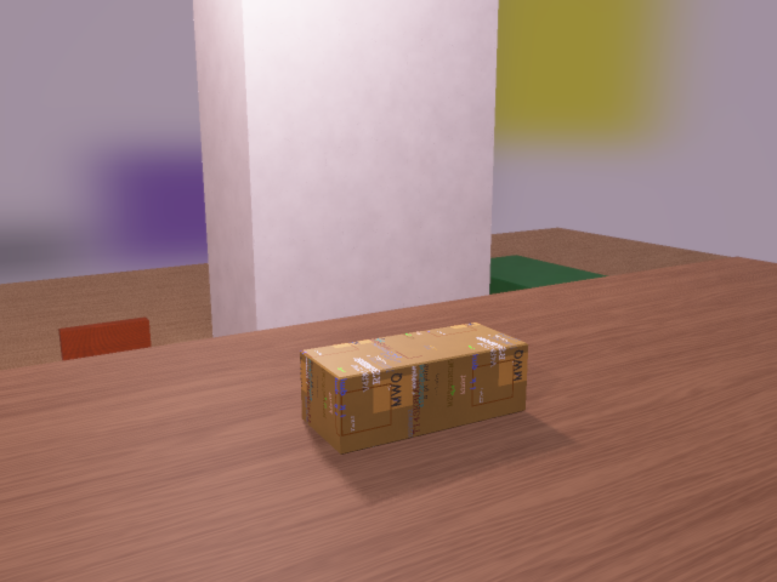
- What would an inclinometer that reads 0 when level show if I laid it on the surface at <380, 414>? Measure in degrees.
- 90°
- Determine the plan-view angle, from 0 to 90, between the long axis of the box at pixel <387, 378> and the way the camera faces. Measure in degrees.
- 61°
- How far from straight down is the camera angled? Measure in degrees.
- 77°
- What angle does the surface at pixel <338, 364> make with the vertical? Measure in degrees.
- 90°
